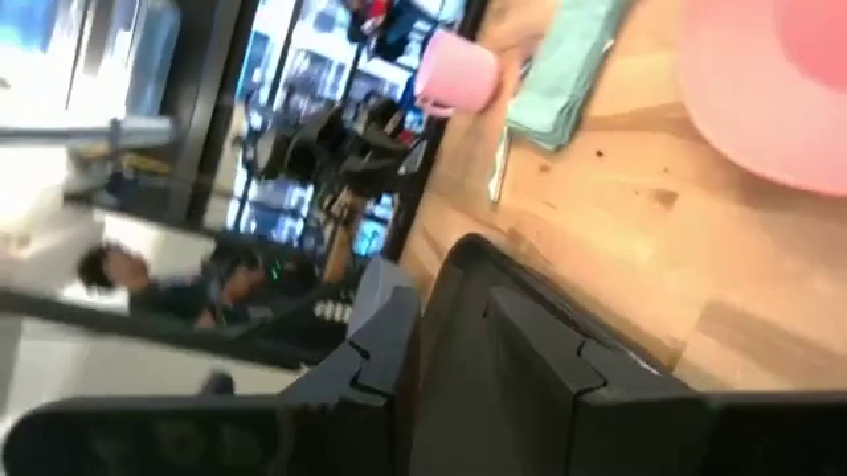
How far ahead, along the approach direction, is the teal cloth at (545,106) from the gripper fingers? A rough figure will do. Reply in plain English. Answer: In the pointing direction, the distance still to close between the jaws and the teal cloth at (545,106) is 30 cm.
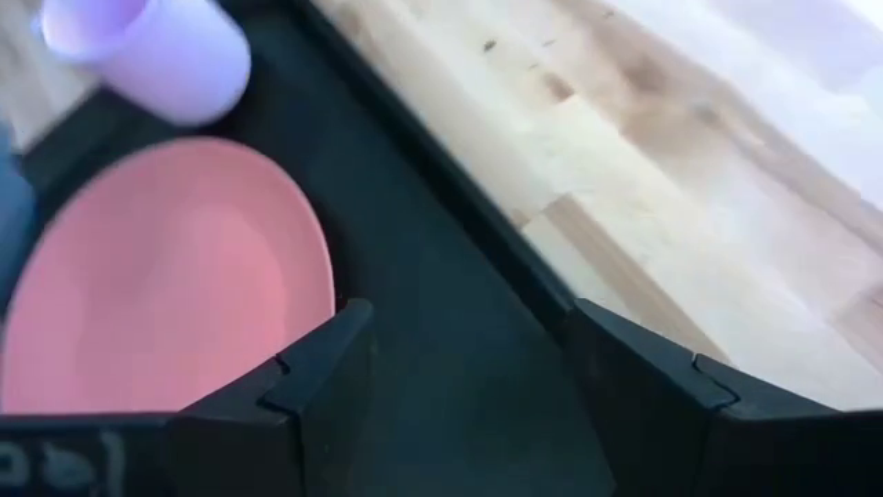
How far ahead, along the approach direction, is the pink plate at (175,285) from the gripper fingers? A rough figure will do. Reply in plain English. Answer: In the pointing direction, the distance still to close between the jaws and the pink plate at (175,285) is 18 cm.
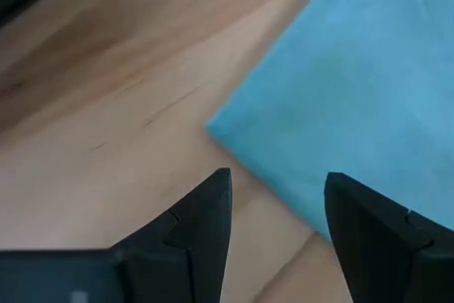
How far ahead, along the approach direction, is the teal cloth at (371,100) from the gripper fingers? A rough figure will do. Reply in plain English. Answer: In the pointing direction, the distance still to close between the jaws and the teal cloth at (371,100) is 4 cm.
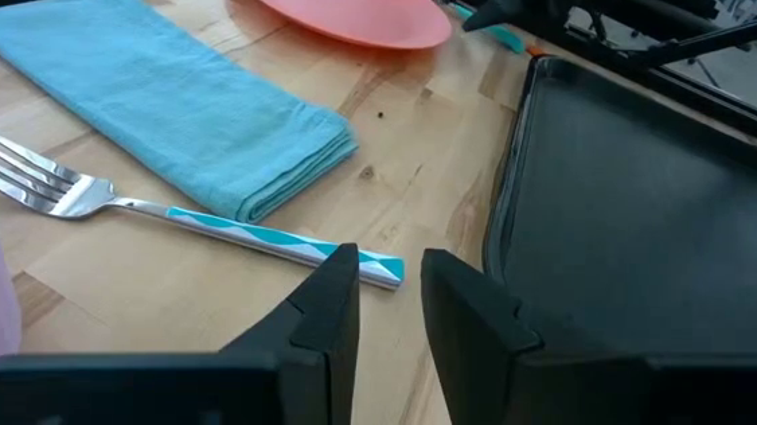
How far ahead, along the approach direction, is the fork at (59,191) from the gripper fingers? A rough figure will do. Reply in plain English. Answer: In the pointing direction, the distance still to close between the jaws and the fork at (59,191) is 7 cm.
